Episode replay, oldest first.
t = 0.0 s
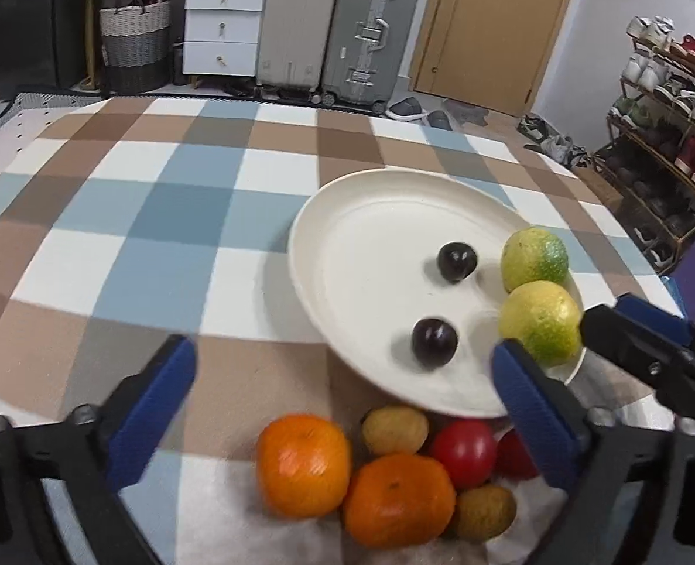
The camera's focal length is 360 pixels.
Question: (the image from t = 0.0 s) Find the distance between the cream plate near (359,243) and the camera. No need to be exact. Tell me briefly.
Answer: The cream plate near (359,243) sits about 0.26 meters away.

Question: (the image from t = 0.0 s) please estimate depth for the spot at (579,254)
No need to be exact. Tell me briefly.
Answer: 0.33 meters from the camera.

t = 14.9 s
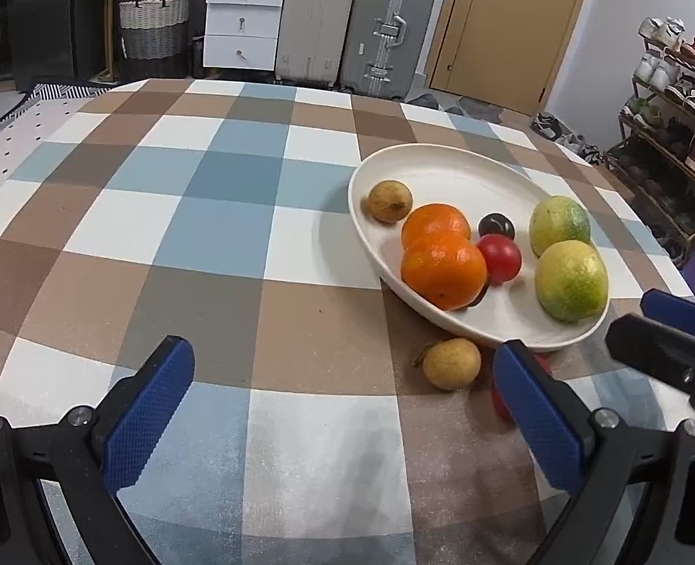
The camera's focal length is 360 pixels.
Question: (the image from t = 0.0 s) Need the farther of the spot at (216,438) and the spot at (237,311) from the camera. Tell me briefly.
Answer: That would be the spot at (237,311).

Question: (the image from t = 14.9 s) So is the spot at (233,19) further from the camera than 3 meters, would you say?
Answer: no

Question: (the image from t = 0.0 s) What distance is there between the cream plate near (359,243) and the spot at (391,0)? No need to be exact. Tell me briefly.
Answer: roughly 1.55 meters

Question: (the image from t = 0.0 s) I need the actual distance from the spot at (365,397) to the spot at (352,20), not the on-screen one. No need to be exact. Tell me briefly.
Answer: Around 1.67 meters.

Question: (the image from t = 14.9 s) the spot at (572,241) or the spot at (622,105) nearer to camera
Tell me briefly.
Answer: It's the spot at (572,241).

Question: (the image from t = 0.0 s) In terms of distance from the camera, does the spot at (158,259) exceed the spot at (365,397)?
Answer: yes

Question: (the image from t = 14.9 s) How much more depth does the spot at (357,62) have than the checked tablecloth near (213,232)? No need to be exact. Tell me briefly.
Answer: 1.29 meters farther.

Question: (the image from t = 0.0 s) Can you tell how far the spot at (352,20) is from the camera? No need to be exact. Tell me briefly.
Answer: It's about 1.31 meters away.

